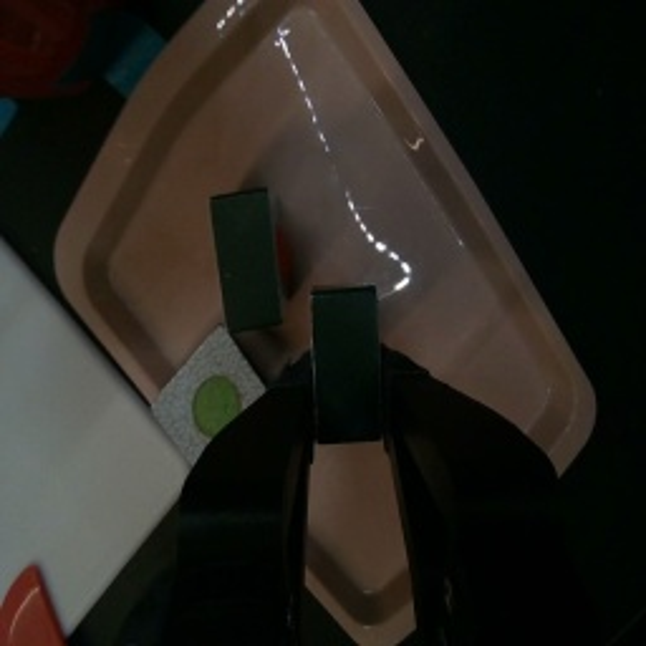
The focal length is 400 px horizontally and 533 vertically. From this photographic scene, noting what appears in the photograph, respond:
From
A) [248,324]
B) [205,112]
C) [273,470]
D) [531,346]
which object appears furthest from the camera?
[531,346]

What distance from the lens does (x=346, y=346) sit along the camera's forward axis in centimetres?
11.5

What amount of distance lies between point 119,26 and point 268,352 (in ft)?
0.374

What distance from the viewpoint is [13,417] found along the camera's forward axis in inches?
6.99

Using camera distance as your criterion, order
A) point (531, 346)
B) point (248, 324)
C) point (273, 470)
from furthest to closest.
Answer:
point (531, 346), point (248, 324), point (273, 470)

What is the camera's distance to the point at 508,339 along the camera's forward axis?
0.611 feet

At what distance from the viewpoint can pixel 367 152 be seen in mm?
171

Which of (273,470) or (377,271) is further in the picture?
(377,271)

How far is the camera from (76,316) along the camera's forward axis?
176mm

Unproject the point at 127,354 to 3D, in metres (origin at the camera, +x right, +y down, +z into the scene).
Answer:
(-0.086, 0.010, 0.171)

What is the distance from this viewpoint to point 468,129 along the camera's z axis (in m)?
0.172

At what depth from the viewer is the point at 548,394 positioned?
0.628 ft

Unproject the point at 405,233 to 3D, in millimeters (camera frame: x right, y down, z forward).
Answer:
(36, -30, 177)

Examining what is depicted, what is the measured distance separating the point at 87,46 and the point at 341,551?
0.193m

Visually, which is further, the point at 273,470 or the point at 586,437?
the point at 586,437

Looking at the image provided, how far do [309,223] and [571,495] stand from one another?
170mm

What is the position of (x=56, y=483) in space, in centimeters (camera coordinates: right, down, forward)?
(-12.6, 5.6, 18.4)

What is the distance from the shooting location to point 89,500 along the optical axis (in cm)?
18.6

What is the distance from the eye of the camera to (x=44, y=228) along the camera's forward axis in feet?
0.547

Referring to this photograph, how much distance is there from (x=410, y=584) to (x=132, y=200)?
18.8cm

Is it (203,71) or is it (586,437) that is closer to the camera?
(203,71)

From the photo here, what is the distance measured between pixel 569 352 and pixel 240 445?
16.3 cm

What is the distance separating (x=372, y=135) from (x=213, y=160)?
0.069 meters
